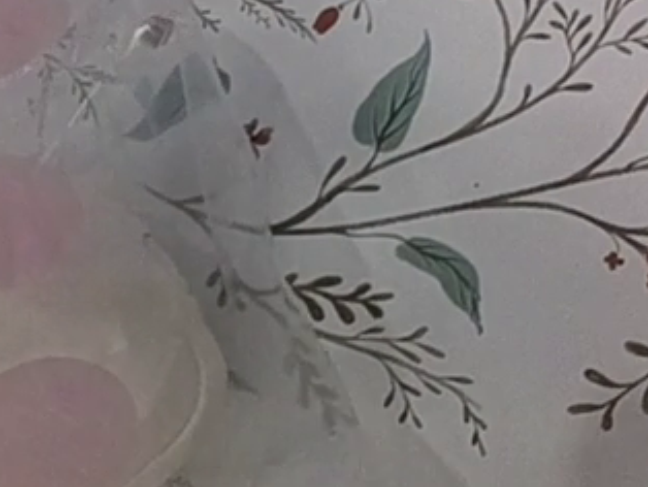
Now determine: the point at 587,461 or the point at 228,294, which is farther from the camera? the point at 228,294
Tell me the distance from the camera to the point at 48,358. ~17.4 centimeters
From where this photo was taken, how far away is the point at 126,166? ~18.4 centimeters
